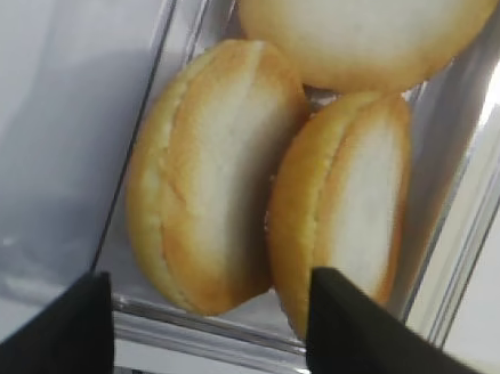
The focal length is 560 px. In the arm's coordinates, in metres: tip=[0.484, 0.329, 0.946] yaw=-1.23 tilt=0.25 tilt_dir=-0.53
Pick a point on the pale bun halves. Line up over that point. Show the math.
Pale bun halves: at (216, 188)
Where the gripper would land: (177, 267)
Error right in the picture ≈ 0.015 m
Error up in the picture ≈ 0.021 m
Picture right, in the arm's axes = (cos(yaw), sin(yaw)) = (cos(-1.23), sin(-1.23)) = (0.334, -0.942)
Picture up, in the arm's axes = (-sin(yaw), cos(yaw)) = (0.942, 0.334)
Move = error right × picture right + error up × picture up = 0.015 × (0.334, -0.942) + 0.021 × (0.942, 0.334) = (0.025, -0.007) m
Goal = tip + move = (0.484, 0.329) + (0.025, -0.007) = (0.509, 0.322) m
Distance to move = √(0.025² + (-0.007)²) = 0.026 m
Lined up already (within 0.02 m)? 0.026 ≥ 0.02, so no
